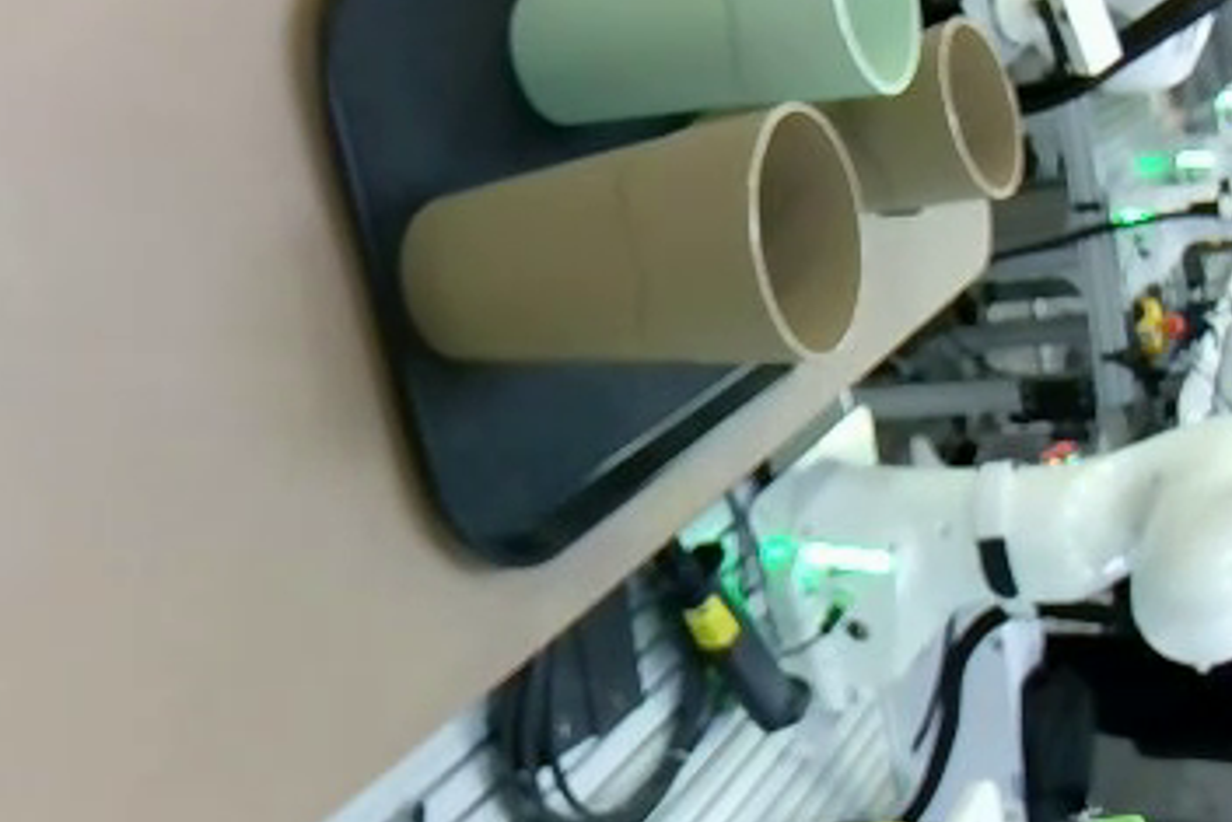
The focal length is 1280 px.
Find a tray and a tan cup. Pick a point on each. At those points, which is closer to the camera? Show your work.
Tray: pixel (530, 449), depth ≈ 53.8 cm
Tan cup: pixel (701, 243), depth ≈ 39.3 cm
Depths: 39.3 < 53.8
Answer: tan cup
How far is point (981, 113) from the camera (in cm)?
58.8
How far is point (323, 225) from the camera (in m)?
0.45
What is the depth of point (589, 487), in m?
0.57
